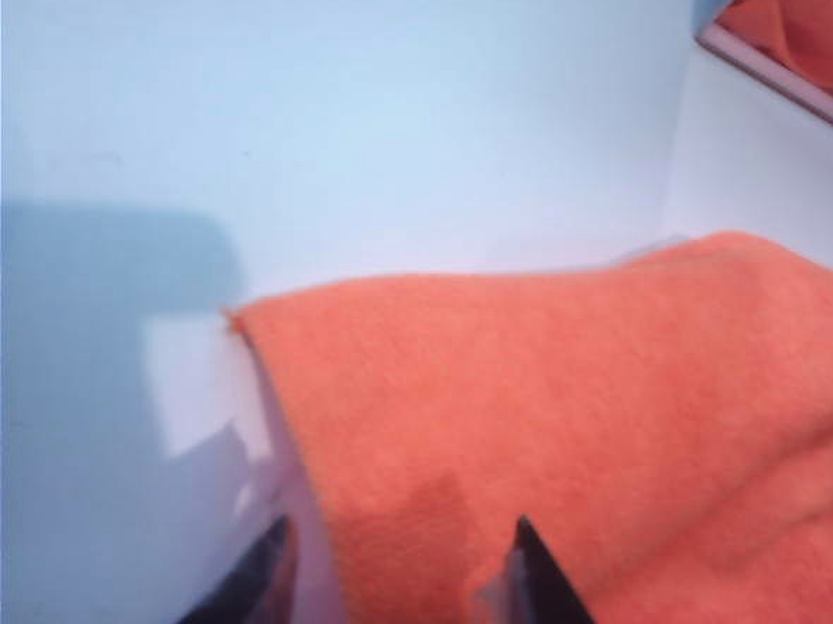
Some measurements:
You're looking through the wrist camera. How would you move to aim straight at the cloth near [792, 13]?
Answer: Right by 12.7 centimeters, up by 5.3 centimeters
